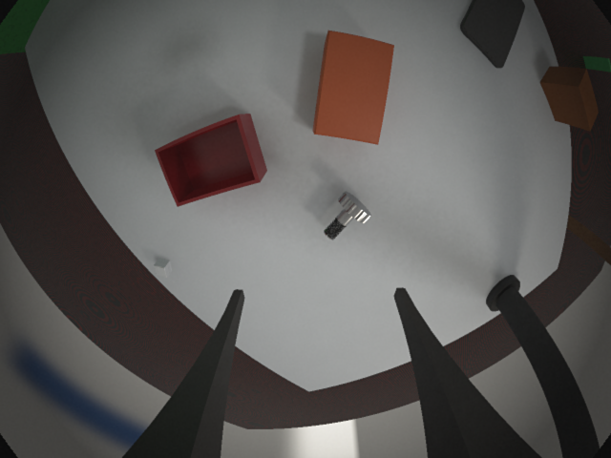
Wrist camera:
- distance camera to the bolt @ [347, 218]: 9.4 inches.
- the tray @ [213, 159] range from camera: 9.1 inches.
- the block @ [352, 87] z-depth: 6.4 inches.
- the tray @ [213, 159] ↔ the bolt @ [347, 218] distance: 6.3 inches.
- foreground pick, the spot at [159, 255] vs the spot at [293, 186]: The spot at [293, 186].
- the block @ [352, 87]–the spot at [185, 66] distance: 7.1 inches.
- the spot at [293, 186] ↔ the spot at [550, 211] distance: 19.1 inches.
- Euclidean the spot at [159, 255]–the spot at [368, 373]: 20.8 inches.
